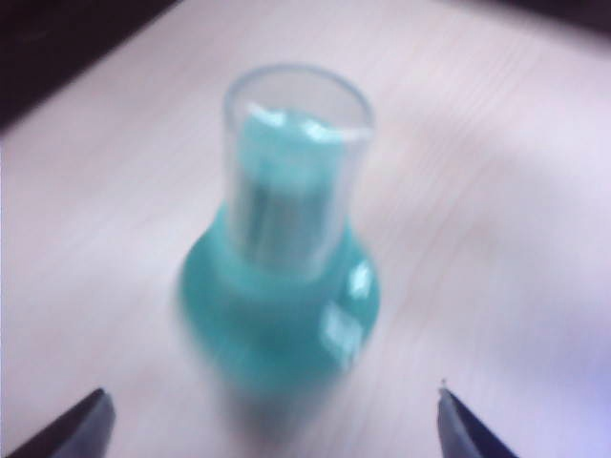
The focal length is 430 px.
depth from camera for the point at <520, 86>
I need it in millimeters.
244 mm.
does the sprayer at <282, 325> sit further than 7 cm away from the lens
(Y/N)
Y
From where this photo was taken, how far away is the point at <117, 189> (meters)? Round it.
It's about 0.18 m away.
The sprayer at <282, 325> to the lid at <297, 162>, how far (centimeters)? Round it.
About 8 cm.
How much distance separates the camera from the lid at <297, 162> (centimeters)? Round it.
Its depth is about 20 cm.
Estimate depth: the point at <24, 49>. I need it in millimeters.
It's about 191 mm away.
